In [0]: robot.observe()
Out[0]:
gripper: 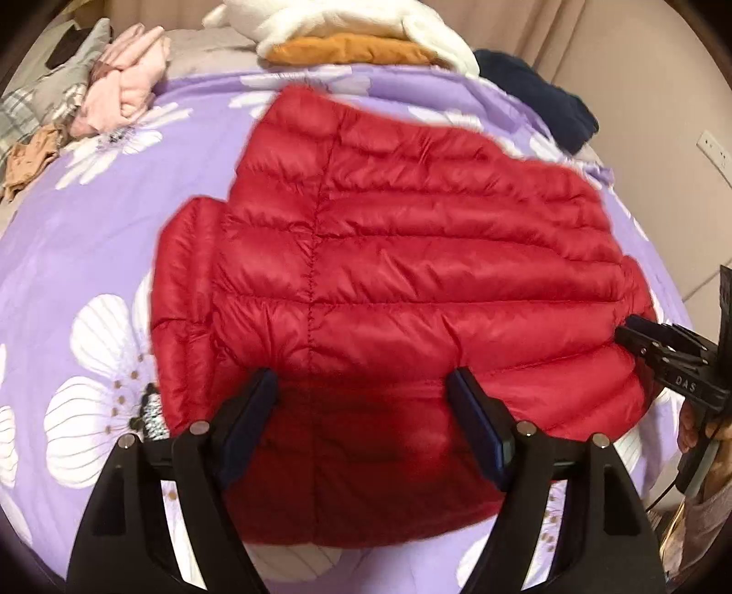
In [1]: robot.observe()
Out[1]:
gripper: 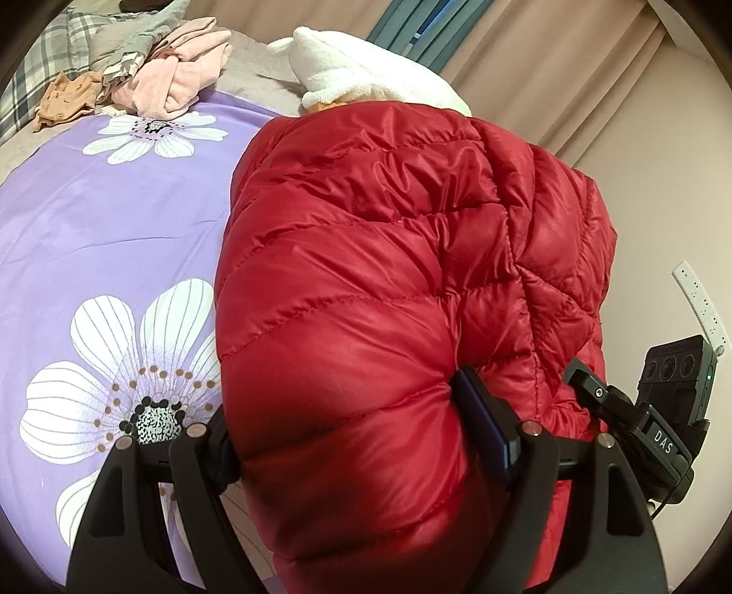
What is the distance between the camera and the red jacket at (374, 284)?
87 mm
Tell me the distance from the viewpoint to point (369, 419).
71 mm
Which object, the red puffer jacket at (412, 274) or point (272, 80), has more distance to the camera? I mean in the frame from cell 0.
point (272, 80)
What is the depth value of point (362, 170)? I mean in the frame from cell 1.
99 mm
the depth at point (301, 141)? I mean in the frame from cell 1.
106 mm
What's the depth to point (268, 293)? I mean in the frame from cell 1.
82 mm
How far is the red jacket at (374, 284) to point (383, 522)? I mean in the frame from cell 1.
72 mm
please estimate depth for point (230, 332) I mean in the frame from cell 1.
84 mm
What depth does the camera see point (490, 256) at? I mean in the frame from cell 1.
100 mm
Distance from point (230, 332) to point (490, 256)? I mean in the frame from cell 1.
98 mm
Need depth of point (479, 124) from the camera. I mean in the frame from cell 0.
424 mm
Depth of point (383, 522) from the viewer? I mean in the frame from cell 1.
58 mm
